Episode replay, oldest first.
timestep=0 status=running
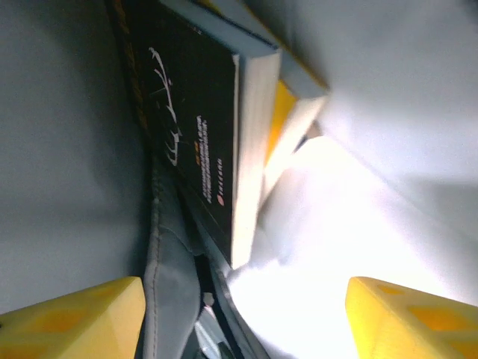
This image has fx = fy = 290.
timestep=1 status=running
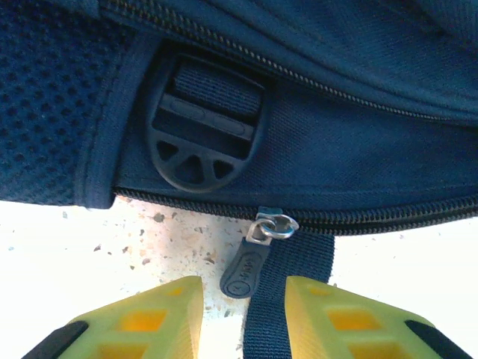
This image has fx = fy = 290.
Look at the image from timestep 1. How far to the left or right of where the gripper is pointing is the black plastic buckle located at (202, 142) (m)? Probably 0.011 metres to the left.
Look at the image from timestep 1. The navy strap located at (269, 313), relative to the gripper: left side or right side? I'm going with right.
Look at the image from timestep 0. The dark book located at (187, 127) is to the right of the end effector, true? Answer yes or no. No.
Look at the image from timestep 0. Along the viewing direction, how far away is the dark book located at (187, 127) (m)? Roughly 0.169 metres from the viewpoint.
